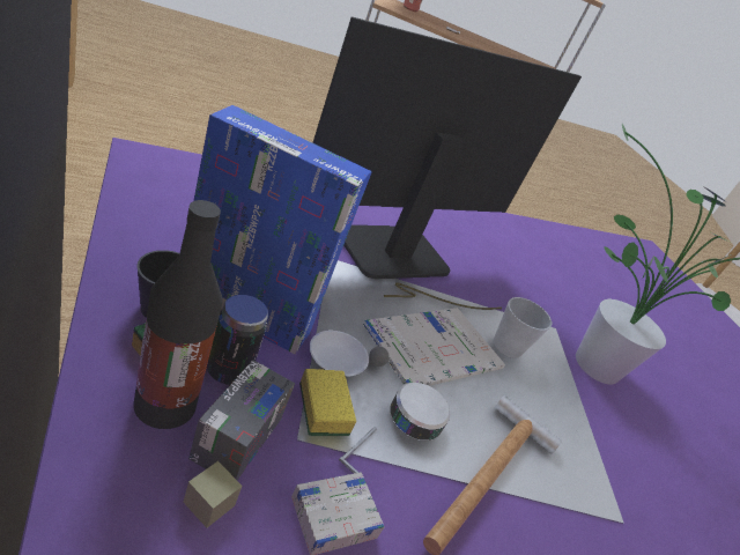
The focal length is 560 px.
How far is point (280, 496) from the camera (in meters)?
0.675

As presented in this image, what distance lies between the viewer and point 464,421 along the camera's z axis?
2.865 feet

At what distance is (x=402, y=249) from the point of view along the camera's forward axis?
3.780ft

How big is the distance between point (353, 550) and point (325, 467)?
110 millimetres

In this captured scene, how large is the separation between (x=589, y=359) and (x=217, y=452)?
0.735 meters

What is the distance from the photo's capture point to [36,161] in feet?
2.867

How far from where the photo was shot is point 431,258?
1208 mm

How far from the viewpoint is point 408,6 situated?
202.9 centimetres

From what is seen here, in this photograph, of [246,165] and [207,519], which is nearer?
[207,519]

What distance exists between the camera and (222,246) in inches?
31.83

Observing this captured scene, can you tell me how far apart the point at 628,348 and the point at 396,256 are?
46.8 cm

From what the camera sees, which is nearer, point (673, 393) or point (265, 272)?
point (265, 272)

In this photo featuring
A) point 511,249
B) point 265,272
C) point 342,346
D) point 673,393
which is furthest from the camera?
point 511,249

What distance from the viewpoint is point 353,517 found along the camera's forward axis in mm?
654

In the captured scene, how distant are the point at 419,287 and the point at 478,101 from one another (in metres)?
0.367

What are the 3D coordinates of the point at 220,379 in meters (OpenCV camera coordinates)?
(-0.203, 0.139, 0.766)

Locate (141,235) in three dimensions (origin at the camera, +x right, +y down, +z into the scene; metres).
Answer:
(-0.390, -0.072, 0.964)

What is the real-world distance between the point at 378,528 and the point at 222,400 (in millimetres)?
235

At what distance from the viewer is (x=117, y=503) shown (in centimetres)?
60.5

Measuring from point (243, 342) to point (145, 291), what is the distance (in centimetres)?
17.4

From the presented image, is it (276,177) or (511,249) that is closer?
(276,177)

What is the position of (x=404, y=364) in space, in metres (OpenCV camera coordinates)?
(0.055, 0.141, 0.914)

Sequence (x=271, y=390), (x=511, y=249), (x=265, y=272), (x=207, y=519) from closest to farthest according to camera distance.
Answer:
(x=207, y=519) → (x=271, y=390) → (x=265, y=272) → (x=511, y=249)
